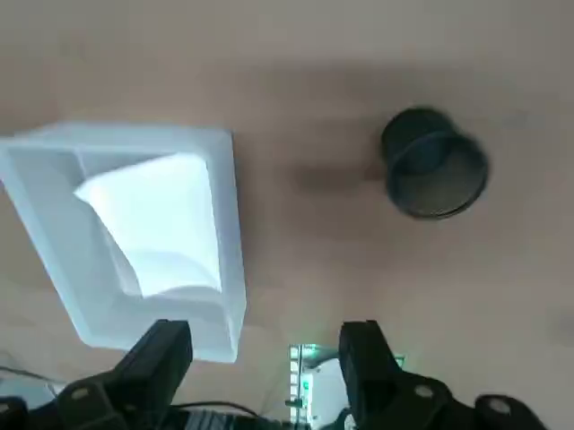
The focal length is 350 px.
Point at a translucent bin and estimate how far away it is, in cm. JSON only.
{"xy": [230, 232], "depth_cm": 42.9}
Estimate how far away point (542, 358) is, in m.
0.556
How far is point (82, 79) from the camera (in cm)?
41.0
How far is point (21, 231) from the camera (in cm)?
55.9
